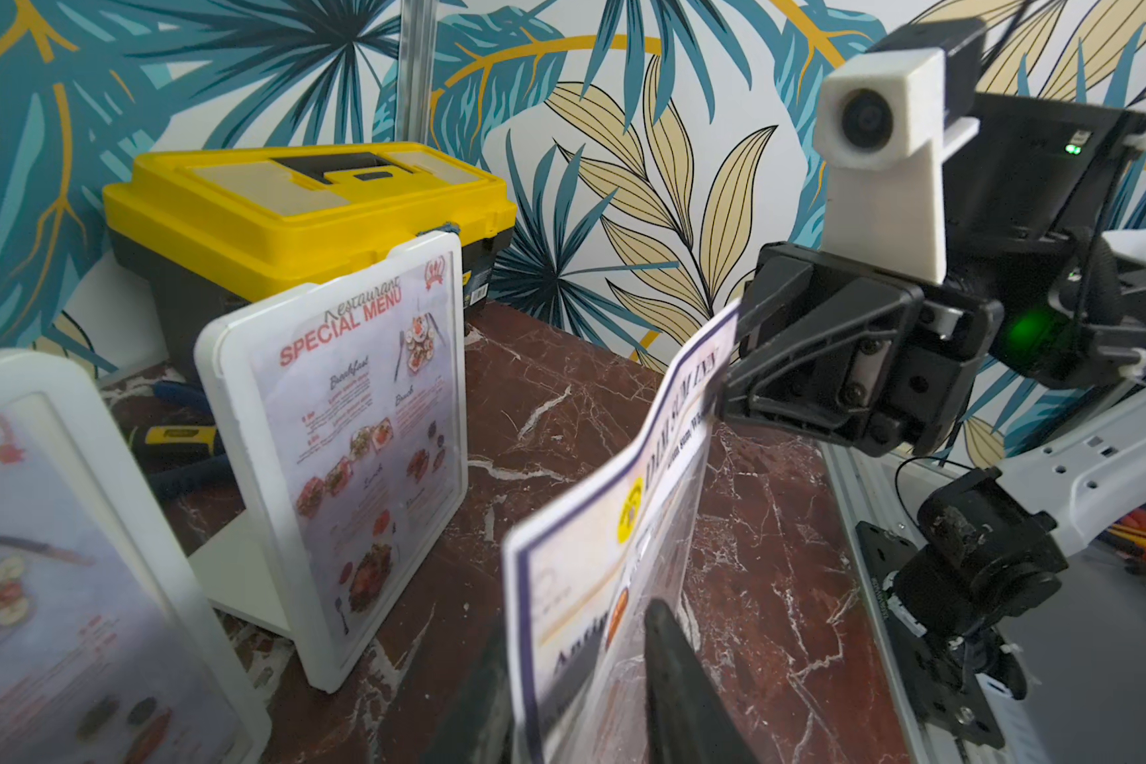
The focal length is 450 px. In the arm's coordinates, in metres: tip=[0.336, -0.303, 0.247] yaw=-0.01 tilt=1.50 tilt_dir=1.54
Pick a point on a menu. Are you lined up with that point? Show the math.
Menu: pixel (594, 555)
Where the gripper would land if lowered vertically: (583, 616)
Error right in the picture ≈ -0.004 m
Error up in the picture ≈ -0.004 m
Picture right, in the arm's axes = (cos(yaw), sin(yaw)) = (cos(-0.01), sin(-0.01)) = (1.000, -0.010)
Picture up, in the arm's axes = (-sin(yaw), cos(yaw)) = (0.010, 1.000)
Move = error right · picture right + error up · picture up = -0.004 · (1.000, -0.010) + (-0.004) · (0.010, 1.000) = (-0.004, -0.004) m
New position = tip + move = (0.336, -0.303) + (-0.004, -0.004) = (0.332, -0.307) m
Distance to move = √((-0.004)² + (-0.004)²) = 0.006 m
Lined up (within 0.02 m)? 0.006 < 0.02, so yes
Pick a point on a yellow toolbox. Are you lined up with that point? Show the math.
Yellow toolbox: pixel (237, 224)
Where the gripper would land if lowered vertically: (583, 616)
Error right in the picture ≈ -0.230 m
Error up in the picture ≈ 0.251 m
Picture right, in the arm's axes = (cos(yaw), sin(yaw)) = (cos(-0.01), sin(-0.01)) = (1.000, -0.010)
Picture up, in the arm's axes = (-sin(yaw), cos(yaw)) = (0.010, 1.000)
Move = error right · picture right + error up · picture up = -0.230 · (1.000, -0.010) + 0.251 · (0.010, 1.000) = (-0.227, 0.253) m
New position = tip + move = (0.336, -0.303) + (-0.227, 0.253) = (0.109, -0.050) m
Distance to move = √((-0.227)² + 0.253²) = 0.340 m
Lined up (within 0.02 m)? 0.340 ≥ 0.02, so no
